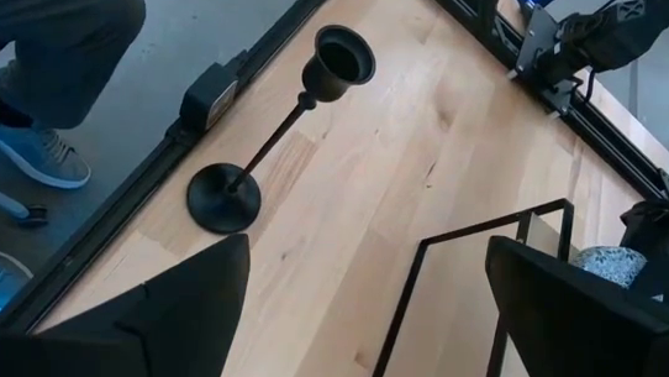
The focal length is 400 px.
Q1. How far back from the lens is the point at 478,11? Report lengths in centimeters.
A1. About 63.2 centimeters from the camera.

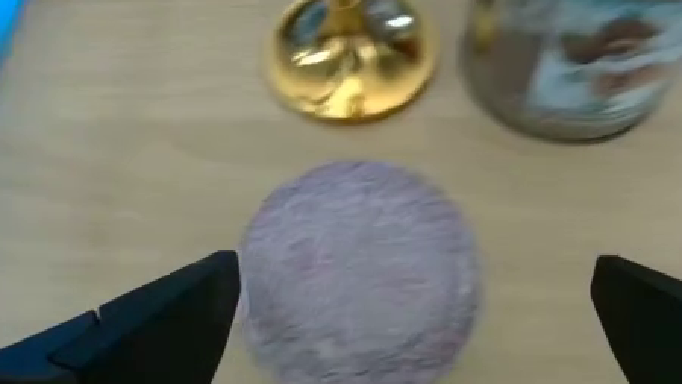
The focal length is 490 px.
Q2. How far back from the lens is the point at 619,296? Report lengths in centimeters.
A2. About 9.4 centimeters from the camera.

